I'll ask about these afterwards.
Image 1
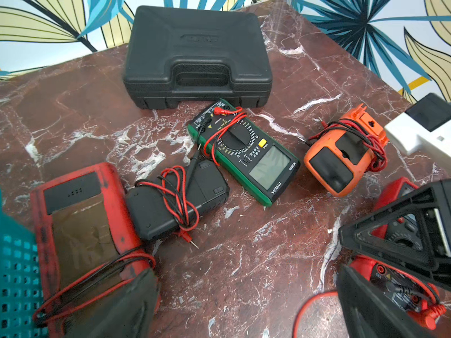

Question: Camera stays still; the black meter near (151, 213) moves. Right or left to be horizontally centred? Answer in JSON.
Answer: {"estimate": "right"}

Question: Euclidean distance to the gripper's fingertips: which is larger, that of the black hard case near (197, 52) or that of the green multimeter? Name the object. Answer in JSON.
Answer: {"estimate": "black hard case"}

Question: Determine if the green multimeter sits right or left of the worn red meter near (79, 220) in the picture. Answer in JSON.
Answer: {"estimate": "right"}

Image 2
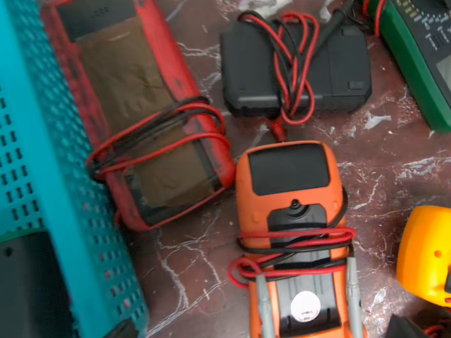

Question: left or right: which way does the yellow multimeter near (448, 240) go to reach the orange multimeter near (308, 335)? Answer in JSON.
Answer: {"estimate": "left"}

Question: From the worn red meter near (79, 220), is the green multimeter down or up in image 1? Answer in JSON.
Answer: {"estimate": "up"}

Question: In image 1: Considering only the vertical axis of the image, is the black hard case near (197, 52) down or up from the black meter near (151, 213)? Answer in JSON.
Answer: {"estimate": "up"}

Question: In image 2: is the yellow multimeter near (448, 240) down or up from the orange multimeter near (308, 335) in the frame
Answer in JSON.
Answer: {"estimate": "up"}

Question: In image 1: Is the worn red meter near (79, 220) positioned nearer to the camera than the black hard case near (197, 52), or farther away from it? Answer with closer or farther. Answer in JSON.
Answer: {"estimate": "closer"}

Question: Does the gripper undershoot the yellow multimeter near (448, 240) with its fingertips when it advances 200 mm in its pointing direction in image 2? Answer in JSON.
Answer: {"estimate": false}

